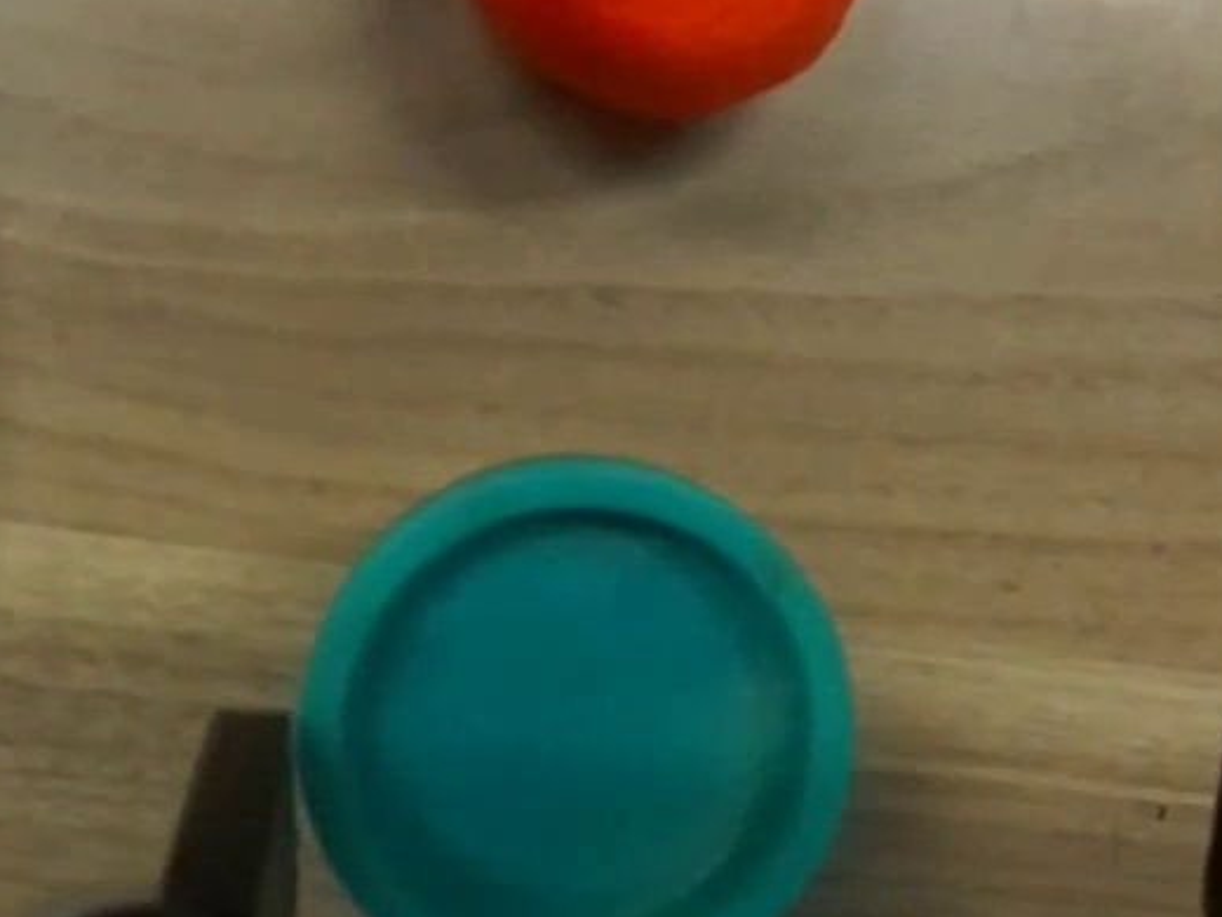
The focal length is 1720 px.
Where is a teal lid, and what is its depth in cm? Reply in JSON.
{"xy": [579, 706], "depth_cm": 16.3}
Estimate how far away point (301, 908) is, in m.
0.22
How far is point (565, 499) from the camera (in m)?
0.16
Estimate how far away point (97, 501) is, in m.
0.21
